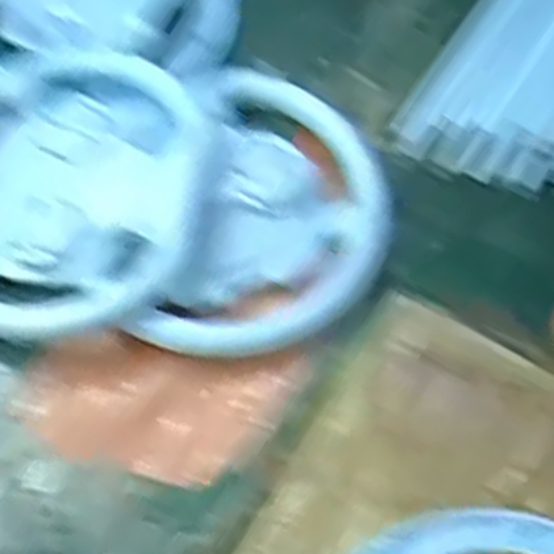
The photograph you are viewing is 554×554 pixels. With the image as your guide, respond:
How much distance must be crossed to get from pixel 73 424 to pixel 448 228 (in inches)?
5.61

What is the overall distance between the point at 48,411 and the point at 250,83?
135 mm

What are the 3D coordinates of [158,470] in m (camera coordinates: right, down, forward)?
(-0.035, 0.058, 0.313)

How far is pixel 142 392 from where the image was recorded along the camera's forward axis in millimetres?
324

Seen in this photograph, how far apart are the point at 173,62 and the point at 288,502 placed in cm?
16.7

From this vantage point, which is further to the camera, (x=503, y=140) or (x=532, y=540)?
(x=503, y=140)

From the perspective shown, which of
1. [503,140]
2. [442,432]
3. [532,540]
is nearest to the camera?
[532,540]

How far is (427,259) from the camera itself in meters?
0.359

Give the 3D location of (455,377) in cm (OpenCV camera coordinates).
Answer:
(5.2, 2.9, 31.3)

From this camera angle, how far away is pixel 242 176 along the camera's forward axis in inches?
13.81

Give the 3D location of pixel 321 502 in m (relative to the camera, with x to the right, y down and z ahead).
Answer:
(0.012, 0.061, 0.290)

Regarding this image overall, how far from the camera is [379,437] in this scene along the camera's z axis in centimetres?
30.1

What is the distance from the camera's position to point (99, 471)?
12.31 inches

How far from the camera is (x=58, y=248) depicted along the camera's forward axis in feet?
1.076

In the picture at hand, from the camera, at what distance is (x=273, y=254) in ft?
1.137

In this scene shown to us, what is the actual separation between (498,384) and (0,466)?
5.85 inches

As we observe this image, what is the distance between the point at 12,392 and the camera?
12.73 inches

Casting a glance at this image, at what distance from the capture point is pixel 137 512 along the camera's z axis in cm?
30.8

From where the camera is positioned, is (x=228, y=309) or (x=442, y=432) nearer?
(x=442, y=432)

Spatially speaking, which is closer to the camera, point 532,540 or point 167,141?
point 532,540

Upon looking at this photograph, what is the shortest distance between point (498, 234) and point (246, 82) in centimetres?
10.1

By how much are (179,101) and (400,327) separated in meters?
0.107

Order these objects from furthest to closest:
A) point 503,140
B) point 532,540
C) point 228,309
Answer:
point 503,140, point 228,309, point 532,540
